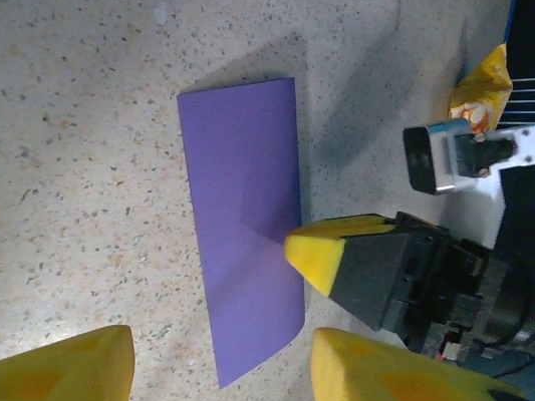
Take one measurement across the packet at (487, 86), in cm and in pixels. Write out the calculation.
Actual span ≈ 5.5 cm
Edge pixels: (465, 76), (508, 97)
Apparent span = sqrt((508 - 465)^2 + (97 - 76)^2) = 48 px
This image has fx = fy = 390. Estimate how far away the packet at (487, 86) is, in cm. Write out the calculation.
Depth = focal length * actual span / apparent span = 390 * 5.5 / 48 = 44.7 cm
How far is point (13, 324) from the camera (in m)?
0.159
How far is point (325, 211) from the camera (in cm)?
31.8
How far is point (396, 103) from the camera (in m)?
0.382
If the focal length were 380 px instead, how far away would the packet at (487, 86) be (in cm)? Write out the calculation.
Depth = focal length * actual span / apparent span = 380 * 5.5 / 48 = 43.5 cm
